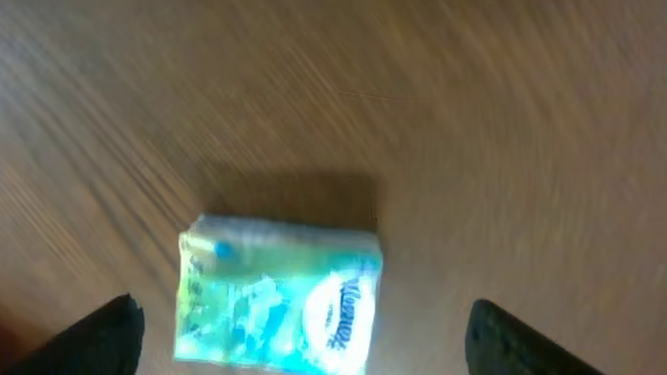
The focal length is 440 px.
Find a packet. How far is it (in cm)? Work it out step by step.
Position in the image: (276, 294)
Opposite edges: (180, 282), (374, 311)
Span in the image = sqrt((374 - 180)**2 + (311 - 282)**2) = 196 px
Physical span ~ 7.1 cm
Depth = focal length * physical span / span in the image = 440 * 7.1 / 196 = 15.9 cm
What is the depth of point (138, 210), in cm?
18.8
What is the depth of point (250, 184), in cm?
18.4
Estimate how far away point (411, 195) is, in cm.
18.0
